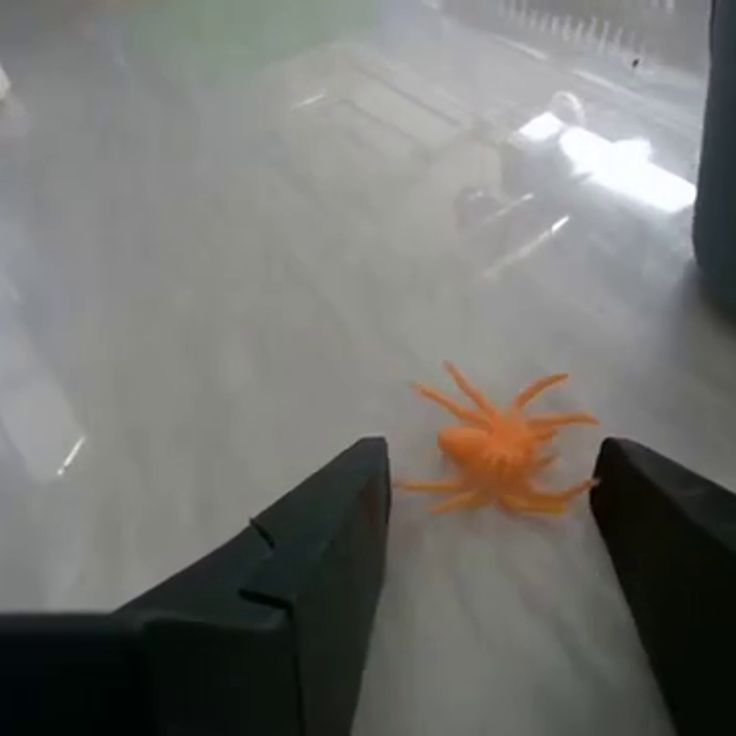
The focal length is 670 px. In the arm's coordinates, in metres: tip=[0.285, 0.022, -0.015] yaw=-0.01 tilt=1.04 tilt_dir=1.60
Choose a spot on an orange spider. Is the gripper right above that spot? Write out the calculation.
Orange spider: pixel (495, 454)
Going straight down, the gripper lands at: (513, 492)
Error right in the picture ≈ -0.003 m
Error up in the picture ≈ 0.006 m
Picture right, in the arm's axes = (cos(yaw), sin(yaw)) = (cos(-0.01), sin(-0.01)) = (1.000, -0.010)
Picture up, in the arm's axes = (-sin(yaw), cos(yaw)) = (0.010, 1.000)
Move = error right * picture right + error up * picture up = -0.003 * (1.000, -0.010) + 0.006 * (0.010, 1.000) = (-0.003, 0.006) m
New position = tip + move = (0.285, 0.022) + (-0.003, 0.006) = (0.282, 0.028) m
Length of the move = sqrt((-0.003)^2 + 0.006^2) = 0.007 m
Lined up (within 0.02 m)? 0.007 < 0.02, so yes
